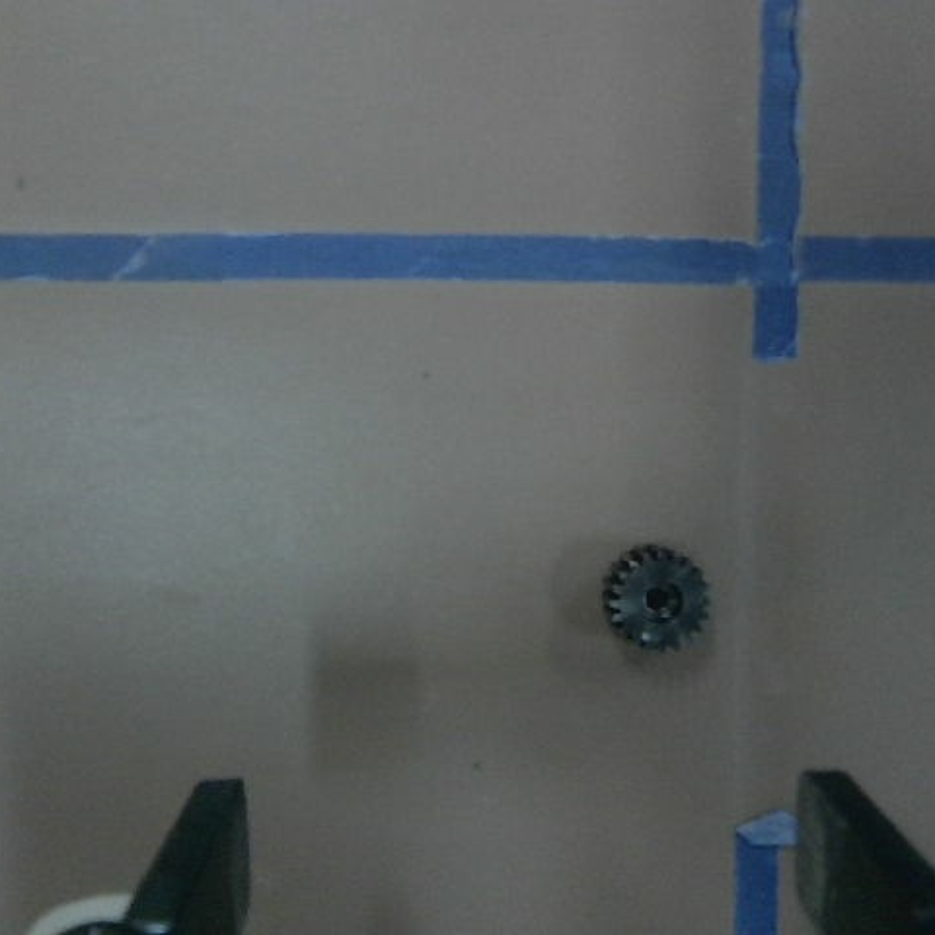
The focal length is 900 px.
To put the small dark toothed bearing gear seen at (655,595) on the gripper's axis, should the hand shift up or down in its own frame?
To aim directly at the small dark toothed bearing gear seen at (655,595), the end effector must shift, in its own frame, up.
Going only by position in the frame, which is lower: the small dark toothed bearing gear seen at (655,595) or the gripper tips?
The gripper tips are lower in the frame.
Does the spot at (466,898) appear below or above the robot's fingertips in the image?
The spot at (466,898) appears below the robot's fingertips in the image.
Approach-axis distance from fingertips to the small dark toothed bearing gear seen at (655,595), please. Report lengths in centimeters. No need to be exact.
Moving straight along its axis, the tool tip reaches the level of the small dark toothed bearing gear seen at (655,595) after 4 cm.
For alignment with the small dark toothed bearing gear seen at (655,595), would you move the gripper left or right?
To bring the tool in line with the small dark toothed bearing gear seen at (655,595), nudge it right.
